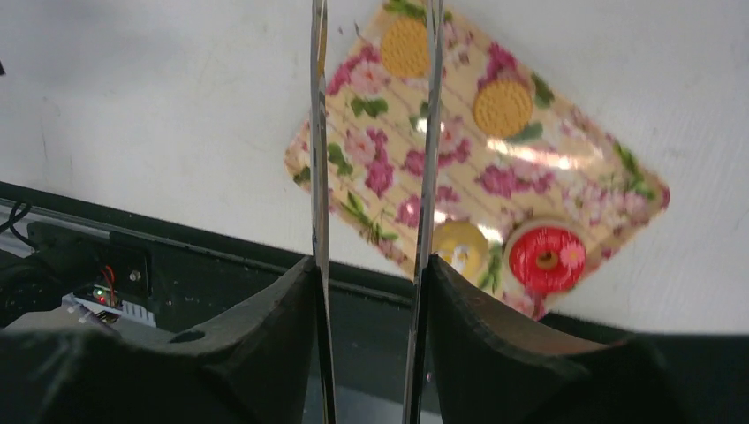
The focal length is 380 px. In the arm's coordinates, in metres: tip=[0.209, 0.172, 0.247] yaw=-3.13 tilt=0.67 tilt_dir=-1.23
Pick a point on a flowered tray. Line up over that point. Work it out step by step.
Flowered tray: at (555, 171)
Going straight down, the gripper lands at: (434, 177)
Gap right in the image ~ 0.106 m
Gap up in the image ~ 0.008 m
Image right, in the arm's axes = (cos(yaw), sin(yaw)) = (cos(-3.13), sin(-3.13)) = (-1.000, -0.012)
Image up, in the arm's axes = (-sin(yaw), cos(yaw)) = (0.012, -1.000)
Move = gap right * image right + gap up * image up = 0.106 * (-1.000, -0.012) + 0.008 * (0.012, -1.000) = (-0.106, -0.009) m
Goal = tip + move = (0.209, 0.172) + (-0.106, -0.009) = (0.103, 0.163) m
Distance to move = sqrt((-0.106)**2 + (-0.009)**2) = 0.106 m
Lined up before the move (within 0.02 m)? 0.106 >= 0.02, so no
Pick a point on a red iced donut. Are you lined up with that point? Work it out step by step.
Red iced donut: at (547, 251)
Going straight down, the gripper lands at: (434, 177)
Gap right in the image ~ 0.102 m
Gap up in the image ~ -0.057 m
Image right, in the arm's axes = (cos(yaw), sin(yaw)) = (cos(-3.13), sin(-3.13)) = (-1.000, -0.012)
Image up, in the arm's axes = (-sin(yaw), cos(yaw)) = (0.012, -1.000)
Move = gap right * image right + gap up * image up = 0.102 * (-1.000, -0.012) + (-0.057) * (0.012, -1.000) = (-0.103, 0.056) m
Goal = tip + move = (0.209, 0.172) + (-0.103, 0.056) = (0.106, 0.228) m
Distance to move = sqrt((-0.103)**2 + 0.056**2) = 0.117 m
Lined up (within 0.02 m)? 0.117 >= 0.02, so no
